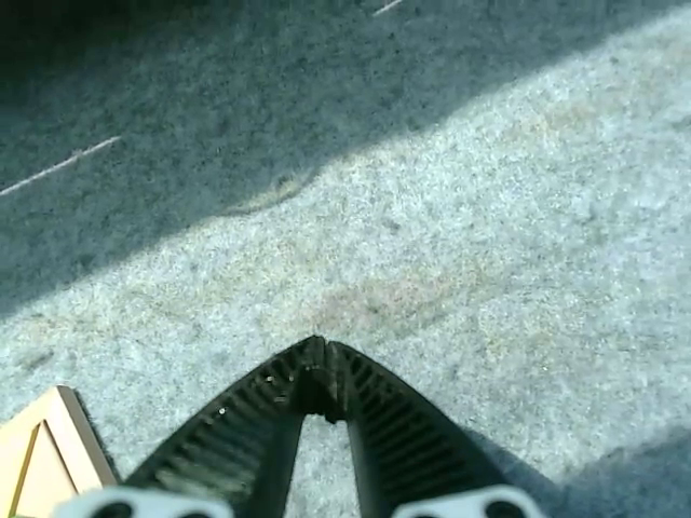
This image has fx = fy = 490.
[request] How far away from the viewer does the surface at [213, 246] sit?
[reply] 21.2cm
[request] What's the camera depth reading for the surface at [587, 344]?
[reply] 16.9cm
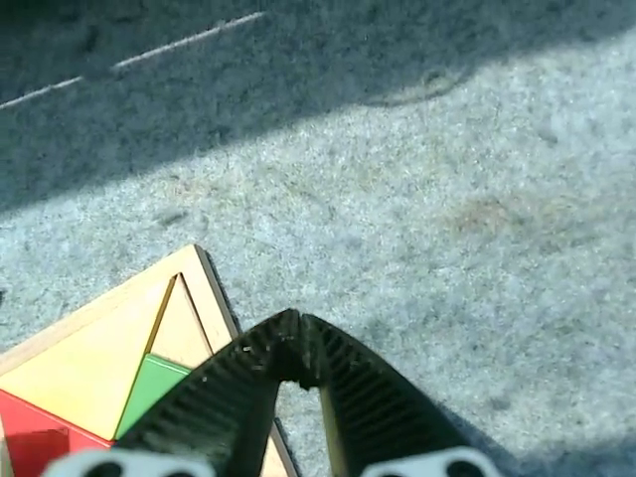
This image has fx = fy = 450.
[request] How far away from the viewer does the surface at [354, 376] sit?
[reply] 10.2cm
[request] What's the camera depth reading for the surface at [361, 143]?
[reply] 19.3cm
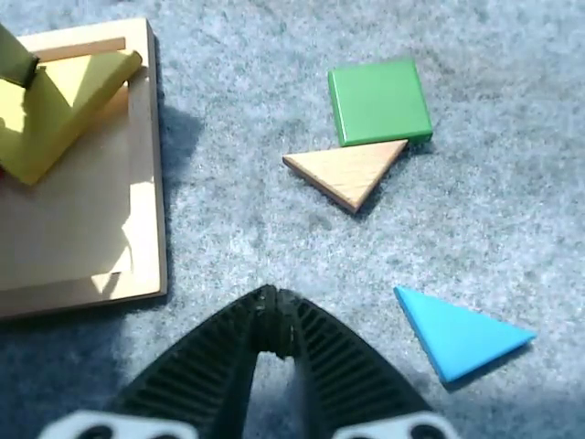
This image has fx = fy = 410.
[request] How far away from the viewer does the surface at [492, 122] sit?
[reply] 16.8cm
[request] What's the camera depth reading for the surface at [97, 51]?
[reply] 17.9cm
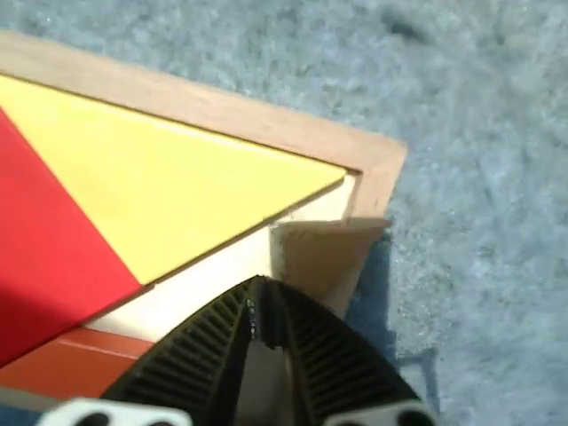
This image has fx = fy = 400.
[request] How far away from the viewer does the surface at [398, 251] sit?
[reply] 12.5cm
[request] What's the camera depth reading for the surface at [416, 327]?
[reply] 13.4cm
